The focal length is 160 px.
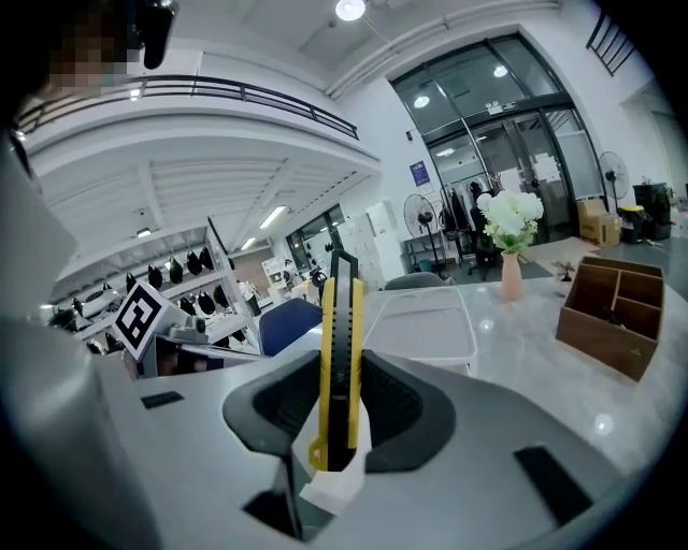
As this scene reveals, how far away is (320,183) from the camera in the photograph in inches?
141.27

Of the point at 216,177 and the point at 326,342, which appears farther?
the point at 216,177

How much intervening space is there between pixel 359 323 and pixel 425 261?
3156mm

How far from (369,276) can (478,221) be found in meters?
2.526

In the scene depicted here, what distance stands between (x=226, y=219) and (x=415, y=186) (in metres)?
4.210

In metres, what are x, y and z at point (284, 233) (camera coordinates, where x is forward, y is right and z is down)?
(4.862, -1.861, -1.195)

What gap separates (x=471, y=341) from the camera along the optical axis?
0.201 meters

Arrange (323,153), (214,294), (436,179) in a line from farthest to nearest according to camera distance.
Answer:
1. (436,179)
2. (323,153)
3. (214,294)

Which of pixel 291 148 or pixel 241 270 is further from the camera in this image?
pixel 241 270

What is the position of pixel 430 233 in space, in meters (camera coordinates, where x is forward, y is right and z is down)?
(2.280, 1.339, -0.583)

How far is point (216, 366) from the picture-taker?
11.6 cm

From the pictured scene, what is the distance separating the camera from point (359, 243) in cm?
372.8

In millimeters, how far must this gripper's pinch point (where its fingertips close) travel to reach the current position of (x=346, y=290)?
41

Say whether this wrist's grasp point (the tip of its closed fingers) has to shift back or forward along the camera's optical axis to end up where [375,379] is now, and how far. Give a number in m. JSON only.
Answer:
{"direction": "back", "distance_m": 0.025}

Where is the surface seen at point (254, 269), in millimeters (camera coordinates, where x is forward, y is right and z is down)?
(4703, -2796, -75)

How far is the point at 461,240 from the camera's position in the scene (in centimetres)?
286.4

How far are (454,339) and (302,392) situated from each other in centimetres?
25.2

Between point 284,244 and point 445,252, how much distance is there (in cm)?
435.3

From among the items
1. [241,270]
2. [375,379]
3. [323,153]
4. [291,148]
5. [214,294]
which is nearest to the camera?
[375,379]

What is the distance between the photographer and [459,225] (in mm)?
2604

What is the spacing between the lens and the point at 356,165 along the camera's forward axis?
8.894 ft

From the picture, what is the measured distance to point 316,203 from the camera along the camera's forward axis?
4.512 m

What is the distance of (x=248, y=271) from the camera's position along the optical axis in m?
4.593

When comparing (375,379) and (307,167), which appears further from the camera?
(307,167)

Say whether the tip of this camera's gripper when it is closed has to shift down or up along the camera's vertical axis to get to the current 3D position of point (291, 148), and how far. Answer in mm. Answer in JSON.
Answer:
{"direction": "up", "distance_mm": 1576}

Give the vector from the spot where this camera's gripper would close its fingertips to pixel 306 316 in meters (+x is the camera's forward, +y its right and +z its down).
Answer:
(0.796, -0.204, 0.206)

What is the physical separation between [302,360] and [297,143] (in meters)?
2.330
